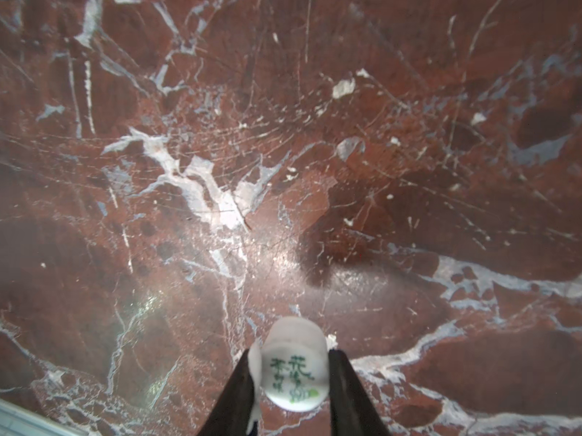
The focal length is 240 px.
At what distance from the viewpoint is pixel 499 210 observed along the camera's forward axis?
102 mm

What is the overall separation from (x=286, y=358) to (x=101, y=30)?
0.154 m

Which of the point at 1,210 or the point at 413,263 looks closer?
the point at 413,263

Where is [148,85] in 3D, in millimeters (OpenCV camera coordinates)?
(-67, -59, 117)

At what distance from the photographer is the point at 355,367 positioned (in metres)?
0.143

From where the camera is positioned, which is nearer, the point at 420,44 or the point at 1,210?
the point at 420,44

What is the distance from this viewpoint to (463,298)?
11.6cm

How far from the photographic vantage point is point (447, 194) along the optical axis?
0.341 ft

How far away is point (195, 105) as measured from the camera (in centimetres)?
11.5

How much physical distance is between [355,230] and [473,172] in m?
0.052

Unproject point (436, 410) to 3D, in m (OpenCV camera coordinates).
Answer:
(0.084, 0.103, 0.140)

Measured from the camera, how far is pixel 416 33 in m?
0.089

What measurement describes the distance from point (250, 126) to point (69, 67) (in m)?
0.097

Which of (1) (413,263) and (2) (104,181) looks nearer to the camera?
(1) (413,263)

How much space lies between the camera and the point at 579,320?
10.8 centimetres

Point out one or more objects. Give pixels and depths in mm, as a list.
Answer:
- table (404, 150): 102 mm
- printed cap (291, 381): 83 mm

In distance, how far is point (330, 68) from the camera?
9.9 centimetres

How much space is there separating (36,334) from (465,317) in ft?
1.019
